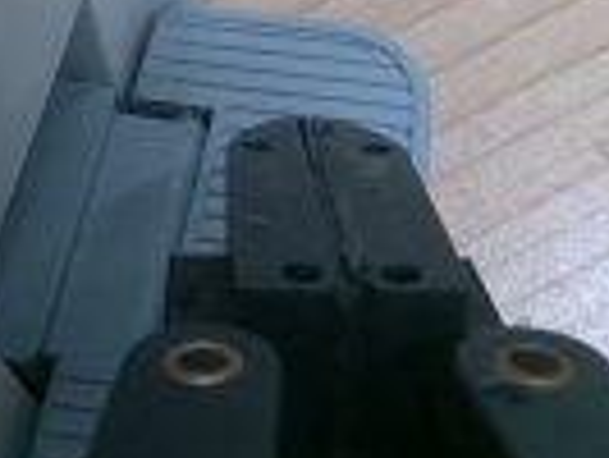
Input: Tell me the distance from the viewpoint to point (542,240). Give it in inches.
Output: 5.2
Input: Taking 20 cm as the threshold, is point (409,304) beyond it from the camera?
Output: No.
